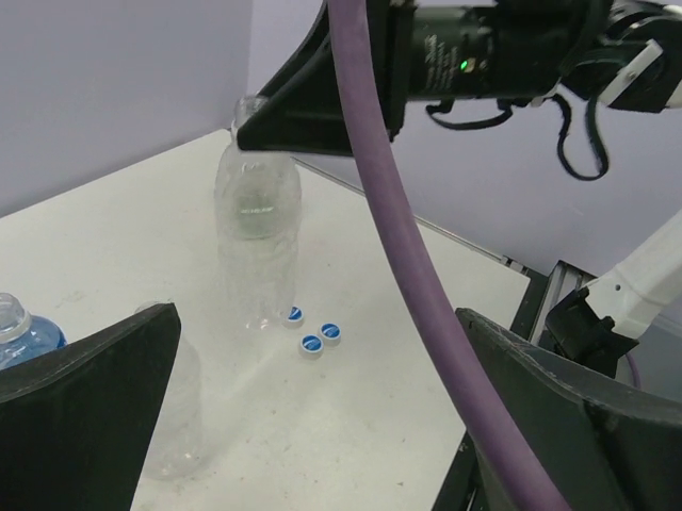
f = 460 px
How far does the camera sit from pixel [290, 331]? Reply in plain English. 60.6 centimetres from the camera.
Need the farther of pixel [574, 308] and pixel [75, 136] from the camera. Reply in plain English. I think pixel [75, 136].
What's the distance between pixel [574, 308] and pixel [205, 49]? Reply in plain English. 76.8 centimetres
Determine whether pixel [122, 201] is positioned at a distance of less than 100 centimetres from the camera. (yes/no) Yes
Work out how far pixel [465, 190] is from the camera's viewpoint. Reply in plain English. Pixel [465, 190] sits about 87.4 centimetres away.
